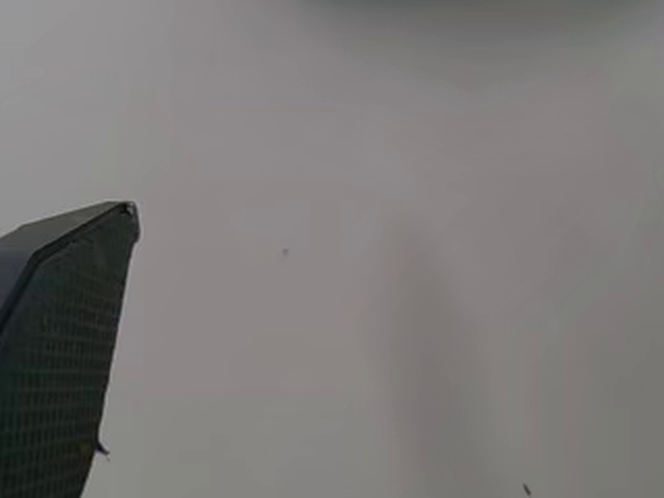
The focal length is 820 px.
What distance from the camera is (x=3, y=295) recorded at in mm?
70

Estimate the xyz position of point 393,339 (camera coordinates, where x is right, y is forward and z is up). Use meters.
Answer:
(0.012, 0.165, -0.018)

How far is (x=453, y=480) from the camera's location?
14.9cm

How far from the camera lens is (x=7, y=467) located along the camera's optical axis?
0.067 m

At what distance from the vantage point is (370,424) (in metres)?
0.160

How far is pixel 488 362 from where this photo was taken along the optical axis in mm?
154

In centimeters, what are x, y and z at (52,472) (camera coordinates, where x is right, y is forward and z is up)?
(-2.5, 7.5, -2.0)

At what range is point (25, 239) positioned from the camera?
0.080m

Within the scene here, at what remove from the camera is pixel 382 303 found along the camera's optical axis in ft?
0.556

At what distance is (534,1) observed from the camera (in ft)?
0.641

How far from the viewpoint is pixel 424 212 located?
17.6 cm
